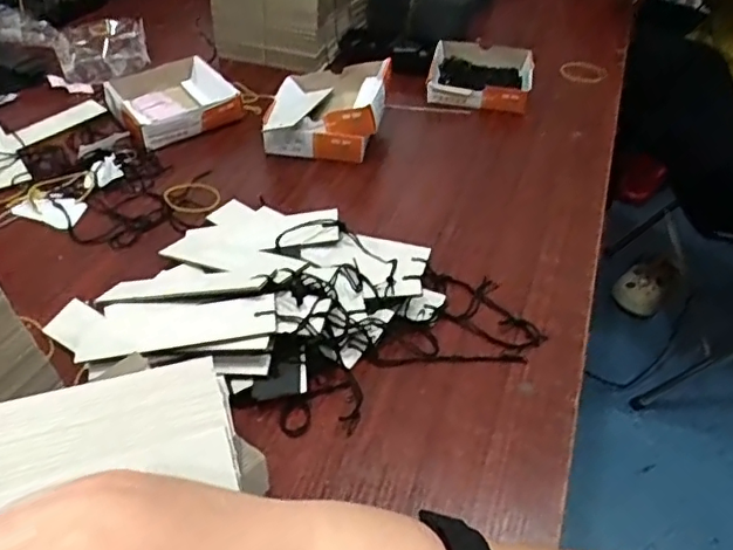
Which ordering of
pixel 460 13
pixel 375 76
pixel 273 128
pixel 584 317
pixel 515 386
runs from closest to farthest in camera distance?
pixel 515 386
pixel 584 317
pixel 273 128
pixel 375 76
pixel 460 13

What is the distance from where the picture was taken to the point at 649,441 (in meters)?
1.295

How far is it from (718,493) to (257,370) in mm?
1136

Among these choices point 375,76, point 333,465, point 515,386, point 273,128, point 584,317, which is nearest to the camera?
point 333,465

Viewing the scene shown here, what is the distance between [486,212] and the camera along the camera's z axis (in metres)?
0.599

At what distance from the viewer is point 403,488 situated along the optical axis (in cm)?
39.7

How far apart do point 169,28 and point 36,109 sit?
257 millimetres

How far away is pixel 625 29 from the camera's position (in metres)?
0.917

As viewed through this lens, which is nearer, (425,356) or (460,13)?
(425,356)

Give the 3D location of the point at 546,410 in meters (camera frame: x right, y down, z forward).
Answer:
(0.121, 0.091, 0.441)

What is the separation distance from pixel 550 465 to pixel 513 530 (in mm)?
49

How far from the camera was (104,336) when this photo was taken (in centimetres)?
42.3

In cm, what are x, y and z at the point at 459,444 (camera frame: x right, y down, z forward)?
(6.0, 10.8, 42.0)

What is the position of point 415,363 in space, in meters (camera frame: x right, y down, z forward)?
(0.034, 0.062, 0.463)

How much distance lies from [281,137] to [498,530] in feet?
1.361

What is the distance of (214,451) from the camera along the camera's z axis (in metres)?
0.318

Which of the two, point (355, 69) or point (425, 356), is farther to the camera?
point (355, 69)

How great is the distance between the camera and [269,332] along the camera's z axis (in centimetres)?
41.9

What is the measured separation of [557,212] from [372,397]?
26.7 cm

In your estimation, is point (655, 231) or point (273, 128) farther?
point (655, 231)

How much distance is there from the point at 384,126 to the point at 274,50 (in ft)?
0.615

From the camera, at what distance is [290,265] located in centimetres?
46.9

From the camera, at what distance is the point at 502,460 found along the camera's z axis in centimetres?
41.1
